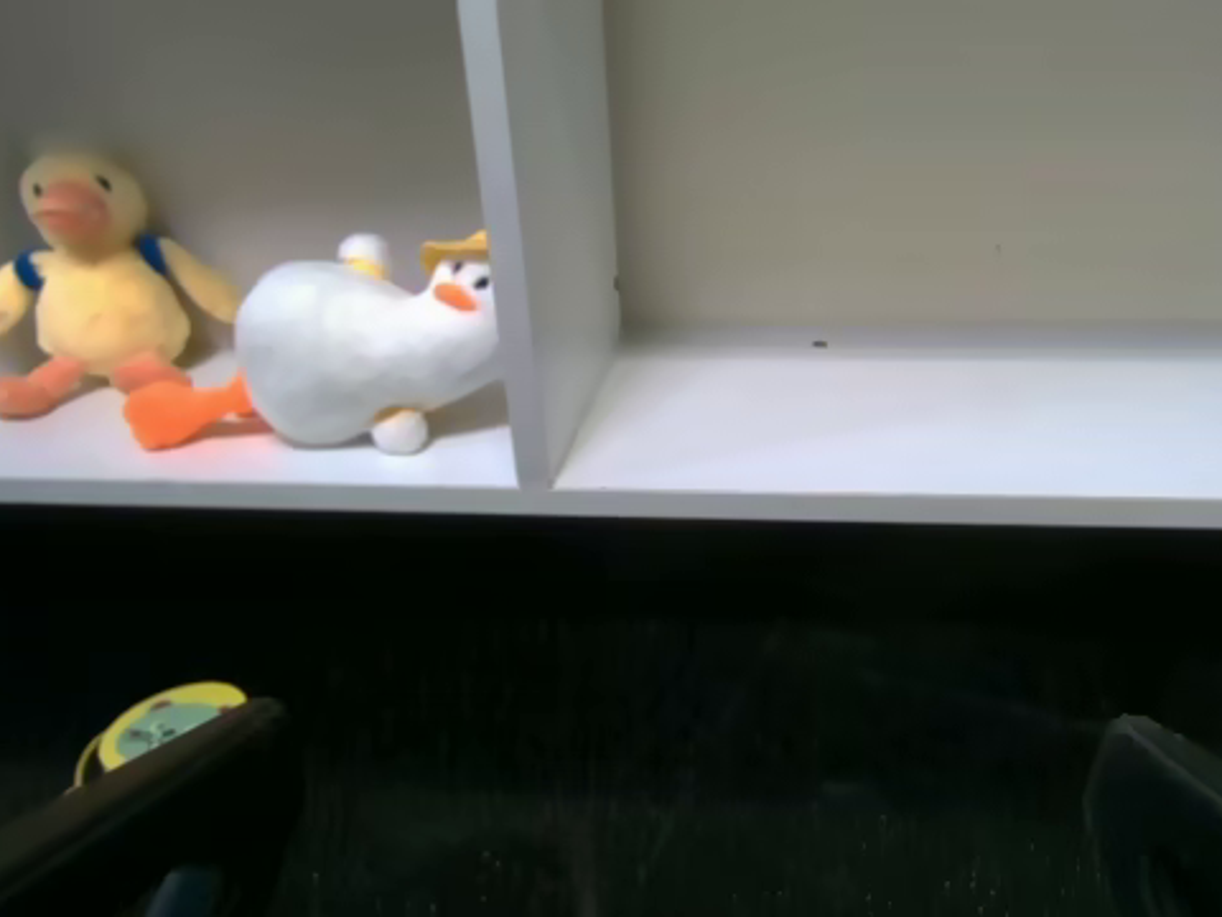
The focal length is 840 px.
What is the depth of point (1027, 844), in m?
0.276
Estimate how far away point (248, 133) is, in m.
0.437
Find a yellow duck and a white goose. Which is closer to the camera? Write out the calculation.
Yellow duck: pixel (70, 255), depth ≈ 40.1 cm
White goose: pixel (357, 345), depth ≈ 33.4 cm
Comparison: 33.4 < 40.1
Answer: white goose
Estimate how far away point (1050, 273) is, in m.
0.455
